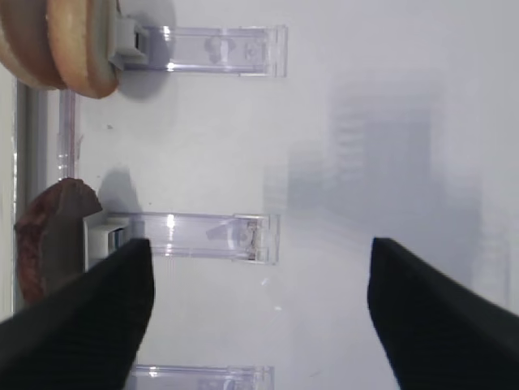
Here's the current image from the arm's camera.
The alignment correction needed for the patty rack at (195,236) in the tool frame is 5.2 cm to the left and 9.1 cm down.
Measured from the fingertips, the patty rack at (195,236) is 20.8 cm away.
